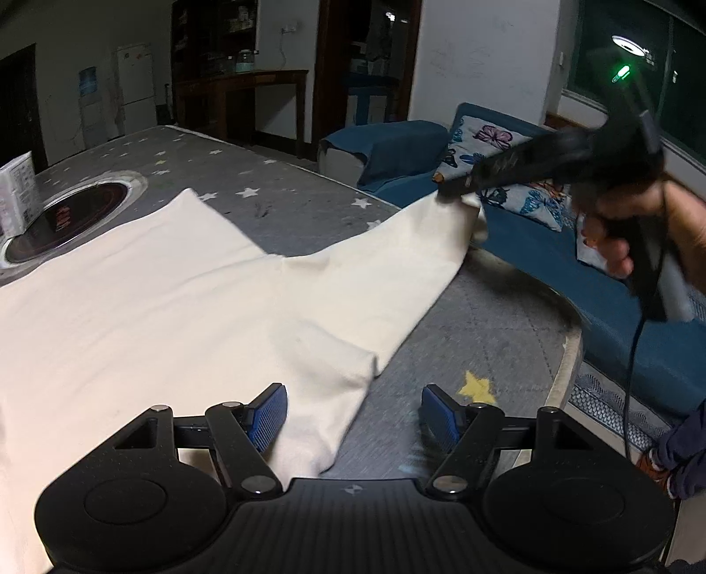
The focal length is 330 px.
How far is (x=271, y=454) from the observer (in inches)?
5.49

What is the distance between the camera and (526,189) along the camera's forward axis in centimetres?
118.0

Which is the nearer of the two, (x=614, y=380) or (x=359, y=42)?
(x=614, y=380)

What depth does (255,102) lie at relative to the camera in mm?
2516

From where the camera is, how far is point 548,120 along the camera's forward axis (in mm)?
1362

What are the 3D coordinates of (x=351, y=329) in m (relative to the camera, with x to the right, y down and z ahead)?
(-0.002, 0.012, 0.207)

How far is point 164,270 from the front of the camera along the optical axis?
0.777 feet

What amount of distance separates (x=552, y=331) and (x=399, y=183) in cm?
114.7

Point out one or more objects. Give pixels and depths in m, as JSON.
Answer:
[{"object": "grey table", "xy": [486, 318], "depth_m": 0.233}, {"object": "cream shirt", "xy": [177, 309], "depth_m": 0.205}]

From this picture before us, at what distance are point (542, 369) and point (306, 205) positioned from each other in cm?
28.3

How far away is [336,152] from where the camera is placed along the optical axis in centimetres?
116.5

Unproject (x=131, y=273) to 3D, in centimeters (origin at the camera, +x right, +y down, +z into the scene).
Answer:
(-19.1, -3.2, 23.2)

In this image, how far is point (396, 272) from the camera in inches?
9.90

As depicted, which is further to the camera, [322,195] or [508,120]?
[508,120]

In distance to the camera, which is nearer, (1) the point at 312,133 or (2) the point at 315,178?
(2) the point at 315,178

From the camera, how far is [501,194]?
1.21m

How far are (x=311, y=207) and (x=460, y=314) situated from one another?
0.662 ft

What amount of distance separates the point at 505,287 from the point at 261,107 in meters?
3.06
